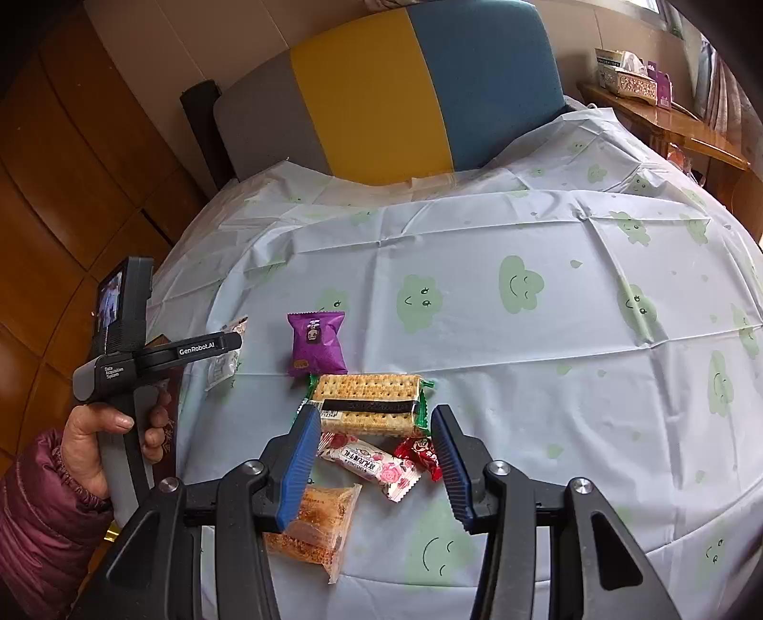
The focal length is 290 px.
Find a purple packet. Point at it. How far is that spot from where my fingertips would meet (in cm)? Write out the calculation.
Where the fingertips would meet: at (377, 413), depth ≈ 12.9 cm
Purple packet: at (316, 354), depth ≈ 24.9 cm
Ahead = object depth − fingertip depth = 24.9 − 12.9 = 12.0 cm
Right of the fingertips ≈ -5.2 cm
Down from the fingertips ≈ -1.8 cm
Distance = √(ahead² + right² + down²) = √(12.0² + (-5.2)² + (-1.8)²) = 13.2 cm
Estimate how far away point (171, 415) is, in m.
0.28
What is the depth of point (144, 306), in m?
0.17
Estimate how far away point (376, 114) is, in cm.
65.6
